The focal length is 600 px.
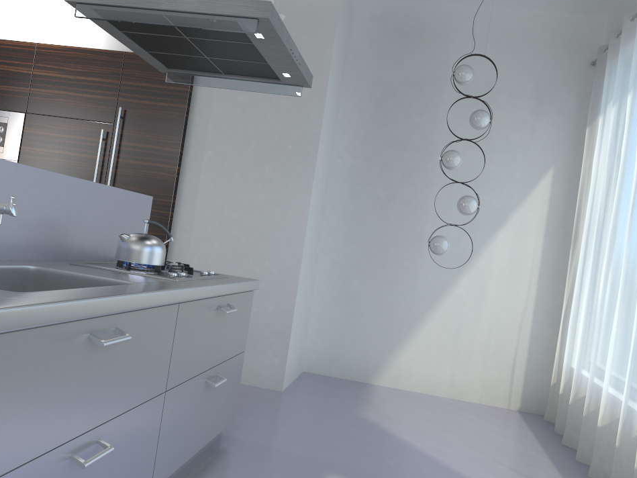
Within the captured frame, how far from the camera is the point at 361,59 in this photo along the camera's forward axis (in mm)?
5491

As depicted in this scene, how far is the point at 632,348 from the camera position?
3222mm

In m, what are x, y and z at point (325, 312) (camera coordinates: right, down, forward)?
(0.06, 0.67, 5.45)

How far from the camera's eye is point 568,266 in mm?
4840

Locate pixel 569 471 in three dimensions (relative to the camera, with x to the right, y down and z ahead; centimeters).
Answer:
(155, 144, 368)

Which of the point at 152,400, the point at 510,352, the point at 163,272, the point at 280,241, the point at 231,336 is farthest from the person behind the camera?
the point at 510,352

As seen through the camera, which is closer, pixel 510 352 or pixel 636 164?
pixel 636 164

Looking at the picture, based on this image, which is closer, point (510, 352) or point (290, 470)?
point (290, 470)

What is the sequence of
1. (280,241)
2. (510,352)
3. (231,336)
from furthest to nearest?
(510,352) → (280,241) → (231,336)

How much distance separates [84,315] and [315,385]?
11.6 feet

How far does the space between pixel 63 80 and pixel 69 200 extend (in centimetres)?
267

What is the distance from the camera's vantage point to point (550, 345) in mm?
5120

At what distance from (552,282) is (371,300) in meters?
1.58

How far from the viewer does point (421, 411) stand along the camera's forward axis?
15.2ft

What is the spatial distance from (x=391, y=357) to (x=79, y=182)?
11.1ft

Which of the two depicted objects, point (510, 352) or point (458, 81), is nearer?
point (458, 81)

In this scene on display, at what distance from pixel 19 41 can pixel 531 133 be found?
4462 millimetres

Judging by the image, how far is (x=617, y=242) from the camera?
12.5 feet

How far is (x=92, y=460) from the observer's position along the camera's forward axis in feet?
5.76

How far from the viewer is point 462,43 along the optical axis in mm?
5345

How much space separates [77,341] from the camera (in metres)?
1.67

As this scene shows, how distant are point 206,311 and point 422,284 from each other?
3.00m

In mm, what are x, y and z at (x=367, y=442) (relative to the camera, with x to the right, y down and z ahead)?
(302, 1254, 3665)
